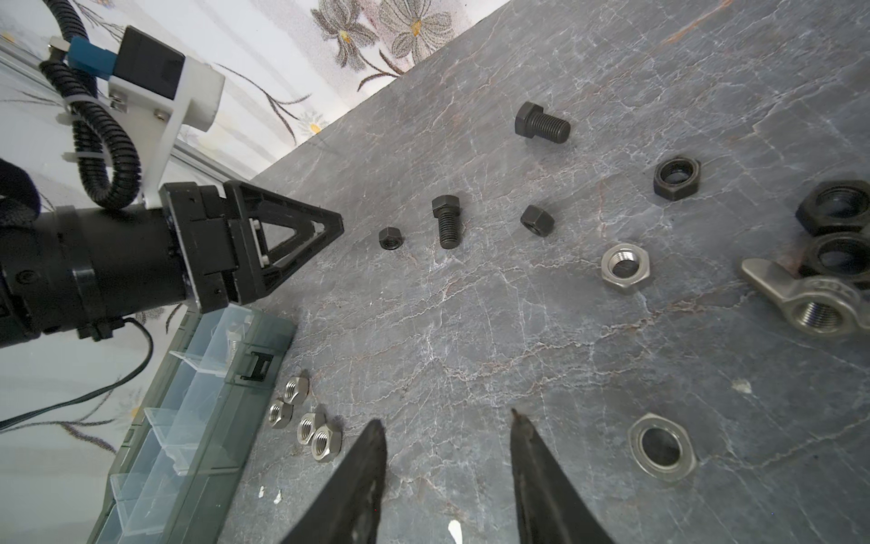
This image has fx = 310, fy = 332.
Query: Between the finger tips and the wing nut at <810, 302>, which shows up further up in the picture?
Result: The wing nut at <810, 302> is further up in the picture.
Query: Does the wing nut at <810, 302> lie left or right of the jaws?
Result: Relative to my fingers, the wing nut at <810, 302> is on my right.
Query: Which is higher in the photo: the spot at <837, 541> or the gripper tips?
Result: In the photo, the gripper tips appear higher than the spot at <837, 541>.
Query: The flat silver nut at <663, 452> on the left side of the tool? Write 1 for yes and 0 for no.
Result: 0
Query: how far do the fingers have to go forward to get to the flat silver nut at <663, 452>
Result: Looking down the gripper's axis, the fingertips are behind the flat silver nut at <663, 452> by 2.6 centimeters.
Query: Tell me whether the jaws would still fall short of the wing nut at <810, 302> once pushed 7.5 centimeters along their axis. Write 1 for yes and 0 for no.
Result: 0
